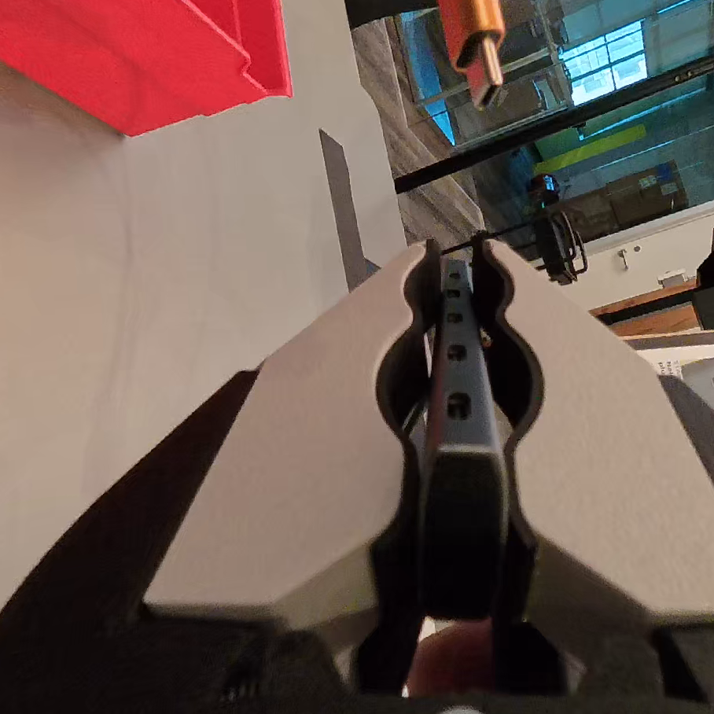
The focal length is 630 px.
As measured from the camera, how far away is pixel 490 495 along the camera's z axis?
0.07 m

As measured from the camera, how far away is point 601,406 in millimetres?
85

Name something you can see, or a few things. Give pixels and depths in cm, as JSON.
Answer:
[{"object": "grey hub", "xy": [459, 384], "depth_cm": 8.5}]

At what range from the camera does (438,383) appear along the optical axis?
0.287 ft

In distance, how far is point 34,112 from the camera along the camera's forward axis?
334 millimetres

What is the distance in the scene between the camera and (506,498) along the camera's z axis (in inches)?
2.67

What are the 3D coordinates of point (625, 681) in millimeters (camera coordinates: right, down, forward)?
(25, 29, 56)

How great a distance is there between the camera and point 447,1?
0.285ft

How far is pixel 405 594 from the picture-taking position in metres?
0.08

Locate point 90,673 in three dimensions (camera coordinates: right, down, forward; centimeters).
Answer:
(-2.3, 2.8, 6.5)

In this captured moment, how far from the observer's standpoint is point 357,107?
758mm
